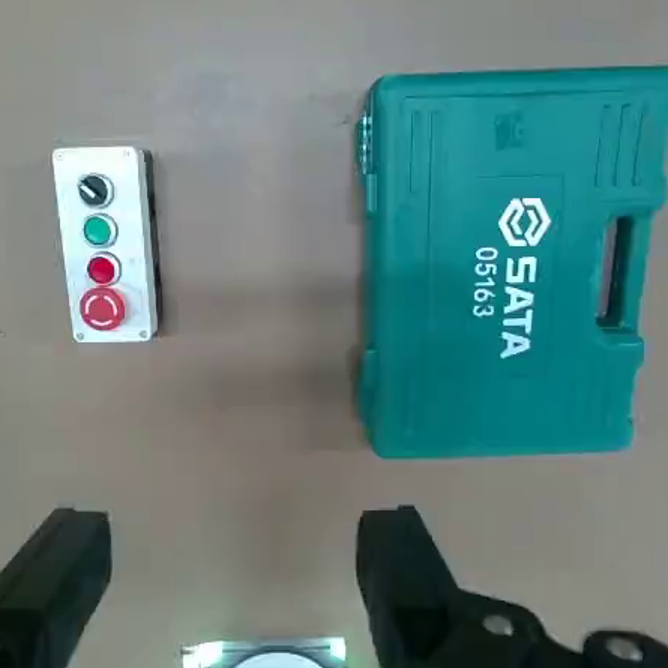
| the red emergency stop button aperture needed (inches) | 1.6 |
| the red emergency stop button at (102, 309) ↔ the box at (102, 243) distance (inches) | 2.2 |
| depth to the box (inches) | 19.5 |
